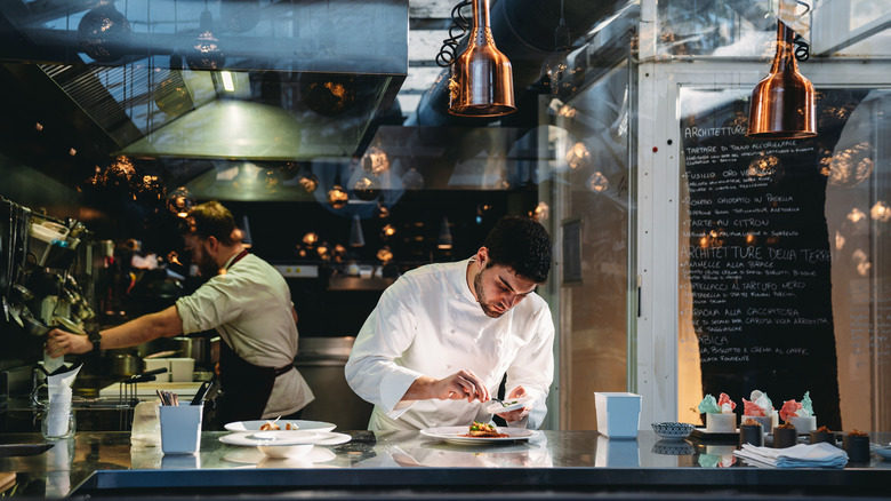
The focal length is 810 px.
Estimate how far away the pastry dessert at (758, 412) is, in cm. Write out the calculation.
Edge pixels: (765, 393), (765, 431)
Real size: about 11.7 cm
Size in pixels = 431 - 393 = 38 px
Distance from the camera = focal length * real size / size in pixels = 810 * 11.7 / 38 = 249.4 cm
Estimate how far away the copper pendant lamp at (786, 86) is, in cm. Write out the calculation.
Edge pixels: (781, 21), (781, 138)
Real size: about 37.5 cm
Size in pixels = 138 - 21 = 117 px
Distance from the camera = focal length * real size / size in pixels = 810 * 37.5 / 117 = 259.6 cm
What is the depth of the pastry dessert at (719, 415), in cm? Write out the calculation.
Edge pixels: (722, 392), (721, 432)
Real size: about 12.6 cm
Size in pixels = sqrt((722 - 721)^2 + (432 - 392)^2) = 40 px
Distance from the camera = focal length * real size / size in pixels = 810 * 12.6 / 40 = 255.2 cm
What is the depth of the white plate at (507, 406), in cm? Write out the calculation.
Edge pixels: (485, 409), (529, 402)
Real size: about 13.3 cm
Size in pixels = sqrt((529 - 485)^2 + (409 - 402)^2) = 45 px
Distance from the camera = focal length * real size / size in pixels = 810 * 13.3 / 45 = 239.4 cm
